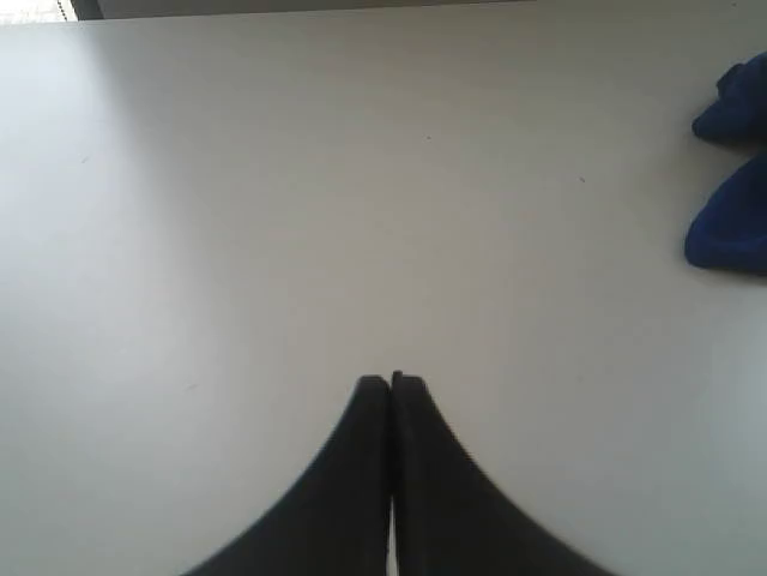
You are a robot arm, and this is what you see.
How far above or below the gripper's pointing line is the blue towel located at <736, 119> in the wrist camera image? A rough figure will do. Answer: Up 20 mm.
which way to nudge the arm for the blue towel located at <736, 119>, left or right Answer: Right.
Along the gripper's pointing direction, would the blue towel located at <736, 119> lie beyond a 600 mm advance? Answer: No.
